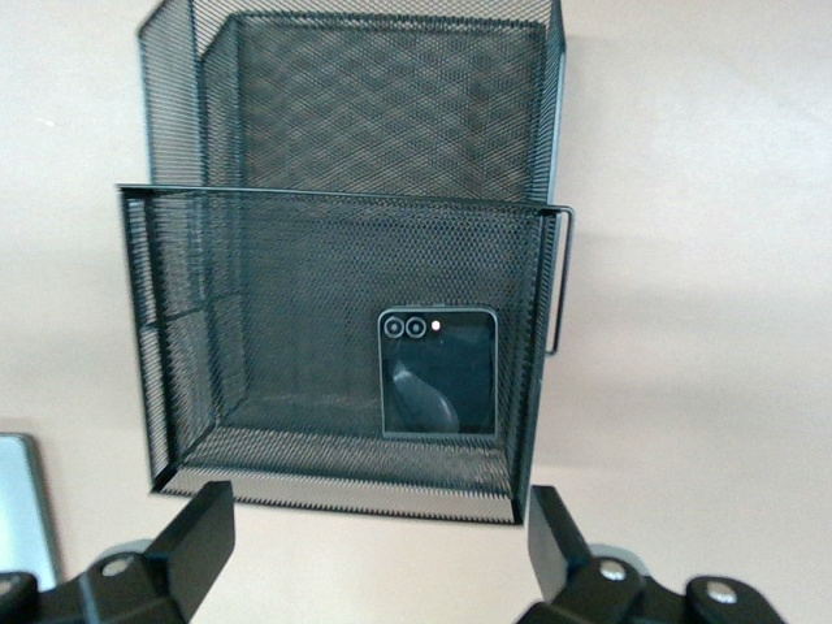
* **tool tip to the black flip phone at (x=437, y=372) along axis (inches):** 5.6
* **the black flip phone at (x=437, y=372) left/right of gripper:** right
